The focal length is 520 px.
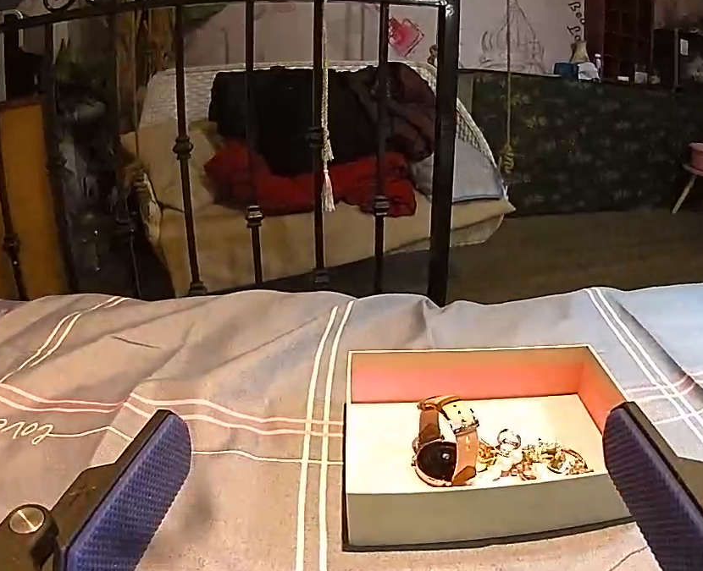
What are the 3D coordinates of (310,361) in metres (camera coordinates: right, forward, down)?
(-0.036, 0.452, 0.067)

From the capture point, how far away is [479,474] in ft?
1.077

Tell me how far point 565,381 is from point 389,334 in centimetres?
17.5

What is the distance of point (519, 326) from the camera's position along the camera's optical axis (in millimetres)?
510

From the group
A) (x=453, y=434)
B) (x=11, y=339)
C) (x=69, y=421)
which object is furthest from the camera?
(x=11, y=339)

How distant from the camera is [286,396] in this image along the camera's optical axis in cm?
41.2

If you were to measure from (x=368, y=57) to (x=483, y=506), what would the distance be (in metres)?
2.530

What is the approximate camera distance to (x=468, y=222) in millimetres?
1490

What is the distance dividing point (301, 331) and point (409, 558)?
24.6cm

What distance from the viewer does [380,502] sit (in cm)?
26.2

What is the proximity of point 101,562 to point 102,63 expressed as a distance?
2.349 m

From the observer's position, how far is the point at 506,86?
7.462 feet

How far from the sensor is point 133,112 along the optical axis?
5.980ft

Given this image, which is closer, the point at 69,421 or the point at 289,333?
the point at 69,421

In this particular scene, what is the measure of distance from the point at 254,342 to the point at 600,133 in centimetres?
256.4

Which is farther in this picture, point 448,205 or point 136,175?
point 136,175

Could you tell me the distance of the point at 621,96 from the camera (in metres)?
2.411

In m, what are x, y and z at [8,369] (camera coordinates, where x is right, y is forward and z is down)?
(-0.327, 0.412, 0.082)

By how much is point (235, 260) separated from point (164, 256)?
0.625 feet

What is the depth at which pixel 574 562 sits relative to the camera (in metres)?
0.250

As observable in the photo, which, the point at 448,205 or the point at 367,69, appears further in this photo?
the point at 367,69

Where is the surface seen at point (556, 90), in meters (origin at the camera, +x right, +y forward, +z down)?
(1.016, 2.328, -0.974)

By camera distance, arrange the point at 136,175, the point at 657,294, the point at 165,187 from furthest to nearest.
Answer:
the point at 165,187
the point at 136,175
the point at 657,294
